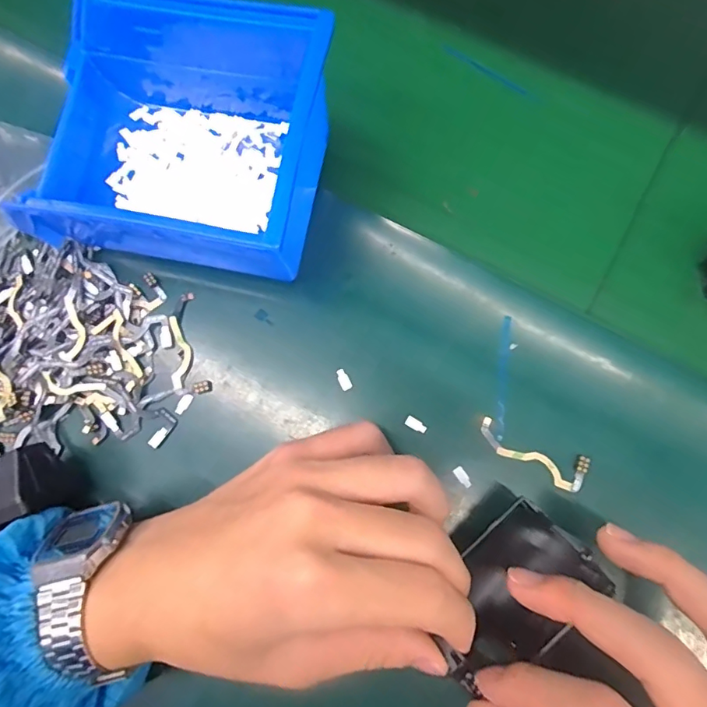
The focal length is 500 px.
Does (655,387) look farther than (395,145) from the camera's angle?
No

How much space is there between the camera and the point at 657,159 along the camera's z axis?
0.281m

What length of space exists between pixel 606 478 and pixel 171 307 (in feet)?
0.769

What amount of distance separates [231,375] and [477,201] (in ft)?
0.549

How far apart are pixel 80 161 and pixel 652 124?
317 mm

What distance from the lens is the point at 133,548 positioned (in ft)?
0.646

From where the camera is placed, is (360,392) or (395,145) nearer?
(360,392)

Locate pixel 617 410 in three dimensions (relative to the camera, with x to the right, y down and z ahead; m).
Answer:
(0.128, 0.028, 0.241)

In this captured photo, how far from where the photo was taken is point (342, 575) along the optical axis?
15.7 cm

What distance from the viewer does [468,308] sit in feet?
0.832

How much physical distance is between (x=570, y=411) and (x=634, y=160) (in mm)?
153

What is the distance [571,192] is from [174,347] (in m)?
0.236

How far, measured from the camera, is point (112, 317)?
0.262 metres

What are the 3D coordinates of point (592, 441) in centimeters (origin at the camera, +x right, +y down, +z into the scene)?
(11.5, 4.2, 24.0)

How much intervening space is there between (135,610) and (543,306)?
227 millimetres

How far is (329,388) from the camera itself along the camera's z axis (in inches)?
9.98

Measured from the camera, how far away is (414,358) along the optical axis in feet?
0.827

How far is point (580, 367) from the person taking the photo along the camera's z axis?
0.245 meters

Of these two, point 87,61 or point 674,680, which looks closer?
point 674,680

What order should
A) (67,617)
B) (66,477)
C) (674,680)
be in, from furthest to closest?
(66,477), (67,617), (674,680)

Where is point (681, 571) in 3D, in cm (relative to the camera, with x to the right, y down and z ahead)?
(11.6, 7.7, 17.5)

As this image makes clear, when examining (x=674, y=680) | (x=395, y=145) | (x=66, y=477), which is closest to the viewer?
(x=674, y=680)

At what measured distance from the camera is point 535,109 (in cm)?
29.6
